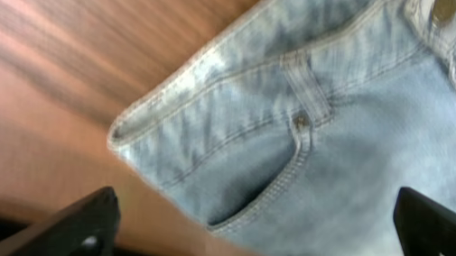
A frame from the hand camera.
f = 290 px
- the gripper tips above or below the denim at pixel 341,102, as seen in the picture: below
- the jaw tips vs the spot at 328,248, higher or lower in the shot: higher
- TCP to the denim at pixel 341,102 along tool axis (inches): 3
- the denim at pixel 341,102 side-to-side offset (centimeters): right: 5
